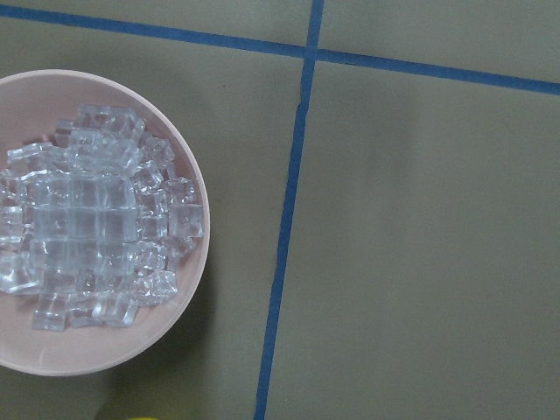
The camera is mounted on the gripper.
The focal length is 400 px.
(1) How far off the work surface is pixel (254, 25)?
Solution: Its height is 0.0 centimeters.
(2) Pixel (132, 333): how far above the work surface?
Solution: Its height is 6.4 centimeters.
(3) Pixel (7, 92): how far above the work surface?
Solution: It's 9.1 centimeters up.
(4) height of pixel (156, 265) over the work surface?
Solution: Its height is 5.1 centimeters.
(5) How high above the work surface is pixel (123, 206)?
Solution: Its height is 6.0 centimeters.
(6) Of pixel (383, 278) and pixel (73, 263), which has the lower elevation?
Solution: It's pixel (383, 278).
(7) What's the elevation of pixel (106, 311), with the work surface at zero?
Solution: It's 5.6 centimeters up.
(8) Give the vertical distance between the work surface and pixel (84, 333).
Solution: It's 5.6 centimeters up.
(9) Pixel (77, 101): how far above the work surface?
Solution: Its height is 6.6 centimeters.
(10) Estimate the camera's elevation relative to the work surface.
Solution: The camera is at 36.2 centimeters.
